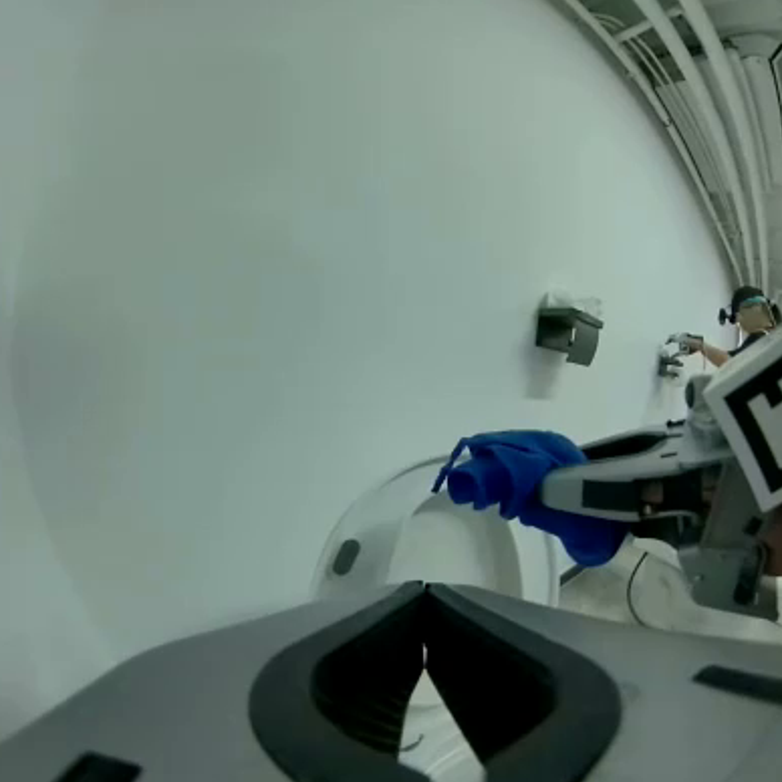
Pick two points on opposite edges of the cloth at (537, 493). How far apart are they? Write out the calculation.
Physical size ≈ 7.1 cm
Endpoints: (522, 525), (565, 438)
Size in the image = √((565 - 522)² + (525 - 438)²) = 97 px
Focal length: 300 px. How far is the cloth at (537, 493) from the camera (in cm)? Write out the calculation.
Depth = focal length × physical size / size in the image = 300 × 7.1 / 97 = 22.0 cm
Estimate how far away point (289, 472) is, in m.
0.499
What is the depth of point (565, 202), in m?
0.708
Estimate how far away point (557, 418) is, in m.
0.865
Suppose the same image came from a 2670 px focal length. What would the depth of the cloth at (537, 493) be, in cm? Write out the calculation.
Depth = focal length × physical size / size in the image = 2670 × 7.1 / 97 = 195.4 cm
